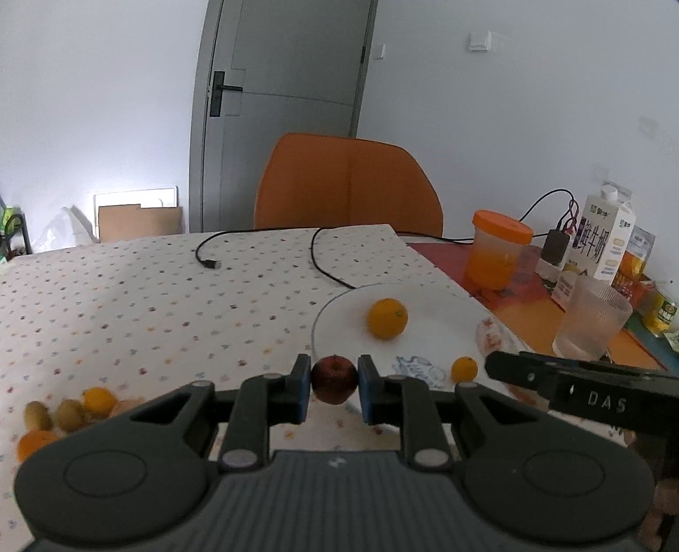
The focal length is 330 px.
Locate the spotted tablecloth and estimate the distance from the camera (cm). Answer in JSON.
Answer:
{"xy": [134, 308], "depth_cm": 29.5}

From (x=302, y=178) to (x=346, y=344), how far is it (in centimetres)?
50.1

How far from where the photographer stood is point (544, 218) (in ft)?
2.610

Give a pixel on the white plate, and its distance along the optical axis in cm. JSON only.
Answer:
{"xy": [436, 308], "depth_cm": 34.0}

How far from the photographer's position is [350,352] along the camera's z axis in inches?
10.95

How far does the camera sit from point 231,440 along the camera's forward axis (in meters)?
0.064

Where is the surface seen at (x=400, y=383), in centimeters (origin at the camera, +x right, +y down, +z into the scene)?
(2.0, 3.5, 10.1)

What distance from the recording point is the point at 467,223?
3.541 ft

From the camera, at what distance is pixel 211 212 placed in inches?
62.16

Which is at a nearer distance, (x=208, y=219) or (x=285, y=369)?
(x=285, y=369)

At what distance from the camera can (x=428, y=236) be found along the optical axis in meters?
0.652

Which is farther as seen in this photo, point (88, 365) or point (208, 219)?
point (208, 219)

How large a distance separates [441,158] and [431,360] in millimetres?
1050

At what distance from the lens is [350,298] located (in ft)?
1.038

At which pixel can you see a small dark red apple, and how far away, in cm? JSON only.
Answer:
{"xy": [334, 378], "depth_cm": 13.1}

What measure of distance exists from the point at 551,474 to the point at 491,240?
449 millimetres

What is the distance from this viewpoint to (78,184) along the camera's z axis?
1.194m

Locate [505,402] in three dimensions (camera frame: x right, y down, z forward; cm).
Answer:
(4.9, 3.6, 8.2)

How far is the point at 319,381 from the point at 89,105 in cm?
172.3
